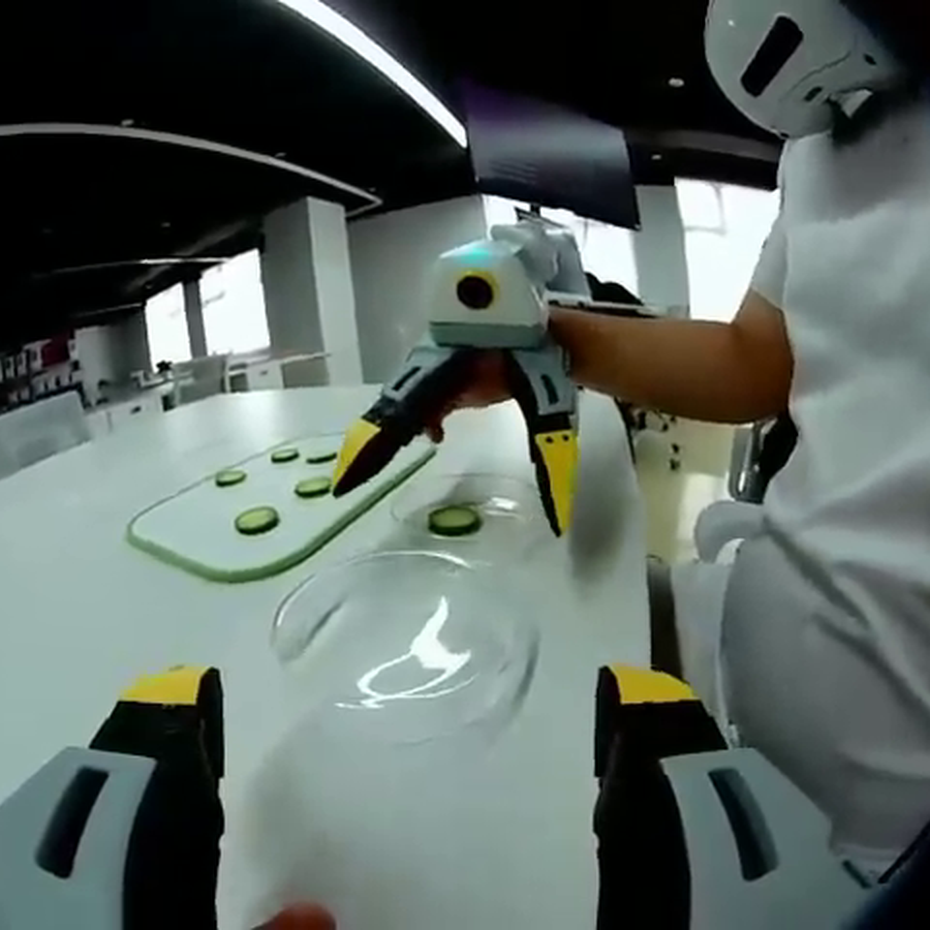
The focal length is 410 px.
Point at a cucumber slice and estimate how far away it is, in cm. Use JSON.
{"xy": [448, 522], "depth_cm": 25.6}
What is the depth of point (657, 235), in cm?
328.3
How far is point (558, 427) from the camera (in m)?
0.20
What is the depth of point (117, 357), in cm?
553.7
